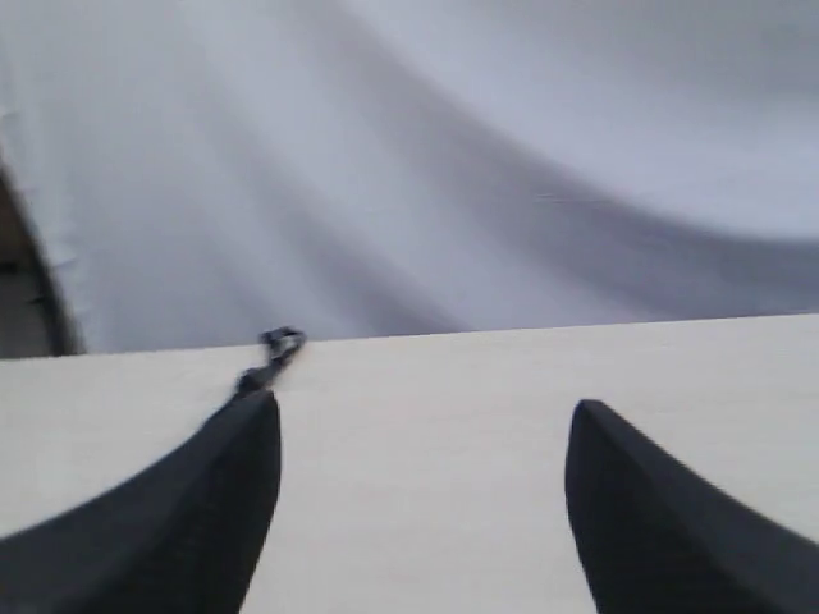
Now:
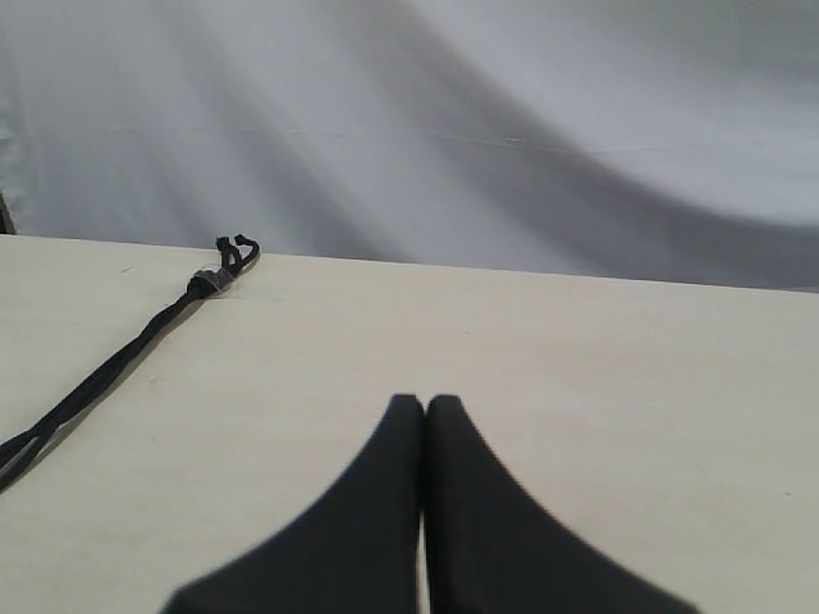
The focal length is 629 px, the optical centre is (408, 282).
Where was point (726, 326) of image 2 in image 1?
[788, 362]
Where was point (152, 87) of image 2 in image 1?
[193, 197]
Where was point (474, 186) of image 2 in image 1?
[508, 246]
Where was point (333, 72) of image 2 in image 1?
[357, 159]
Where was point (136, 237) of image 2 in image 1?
[191, 338]
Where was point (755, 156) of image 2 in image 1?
[792, 179]
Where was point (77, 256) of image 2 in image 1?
[136, 367]
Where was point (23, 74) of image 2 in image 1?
[76, 202]
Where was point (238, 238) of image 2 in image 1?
[284, 329]
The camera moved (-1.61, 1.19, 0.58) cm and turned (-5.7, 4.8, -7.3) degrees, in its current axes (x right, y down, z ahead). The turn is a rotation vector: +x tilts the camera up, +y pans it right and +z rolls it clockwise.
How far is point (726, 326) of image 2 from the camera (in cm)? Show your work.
In image 1: (788, 362)
Lens distortion: small
With the camera's turn undone = (788, 362) rotated by (5.7, -4.8, 7.3) degrees = (707, 339)
Disparity in x = 707 − 726 = -19 px
Pixels from centre = 707 − 408 = 299 px
Depth = (focal length × move right − pixels from centre × move ahead) / disparity = (629 × (-1.61) − 299 × 0.58) / (-19) = (-1012.69 − 173.42) / (-19) = -1186.11 / (-19) = 62.4 cm
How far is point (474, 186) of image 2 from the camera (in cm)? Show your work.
In image 1: (508, 246)
Lens distortion: small
With the camera's turn undone = (508, 246) rotated by (5.7, -4.8, 7.3) degrees = (463, 193)
Disparity in x = 463 − 474 = -11 px
Pixels from centre = 463 − 408 = 55 px
Depth = (focal length × move right − pixels from centre × move ahead) / disparity = (629 × (-1.61) − 55 × 0.58) / (-11) = (-1012.69 − 31.9) / (-11) = -1044.59 / (-11) = 95.0 cm
